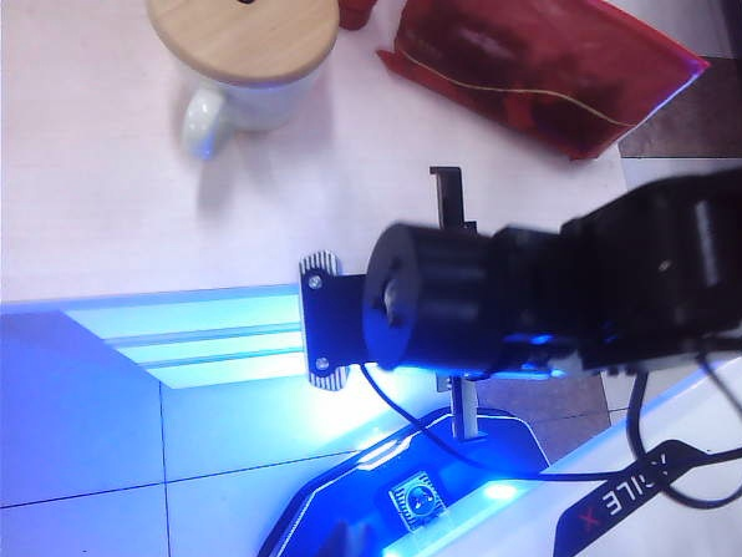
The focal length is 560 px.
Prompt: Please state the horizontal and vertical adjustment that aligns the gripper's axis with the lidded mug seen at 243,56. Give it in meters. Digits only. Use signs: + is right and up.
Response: (-0.083, +0.046)

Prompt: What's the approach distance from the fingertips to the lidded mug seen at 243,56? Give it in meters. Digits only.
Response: 0.267

